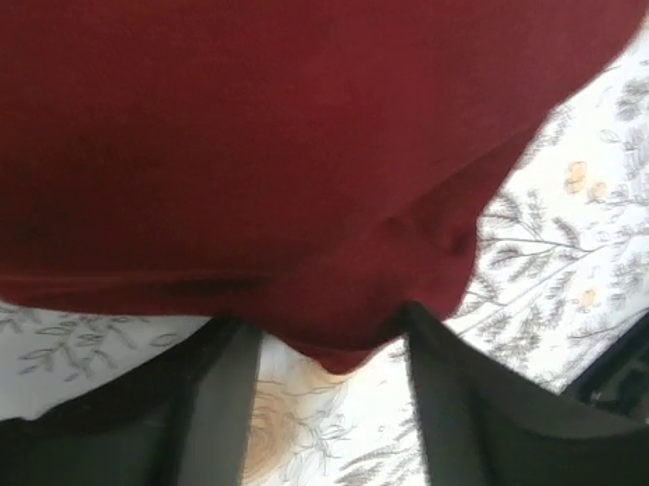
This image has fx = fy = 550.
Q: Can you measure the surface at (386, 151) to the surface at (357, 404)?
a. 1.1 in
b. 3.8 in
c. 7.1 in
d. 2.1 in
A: b. 3.8 in
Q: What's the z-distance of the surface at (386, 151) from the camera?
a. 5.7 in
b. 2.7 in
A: a. 5.7 in
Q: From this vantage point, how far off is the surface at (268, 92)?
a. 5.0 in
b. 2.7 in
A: a. 5.0 in
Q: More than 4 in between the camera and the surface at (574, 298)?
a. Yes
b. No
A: a. Yes
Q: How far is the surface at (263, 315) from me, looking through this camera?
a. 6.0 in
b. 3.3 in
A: a. 6.0 in
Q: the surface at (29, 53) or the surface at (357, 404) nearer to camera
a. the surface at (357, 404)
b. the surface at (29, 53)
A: b. the surface at (29, 53)
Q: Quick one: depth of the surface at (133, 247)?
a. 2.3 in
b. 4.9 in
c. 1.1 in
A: b. 4.9 in
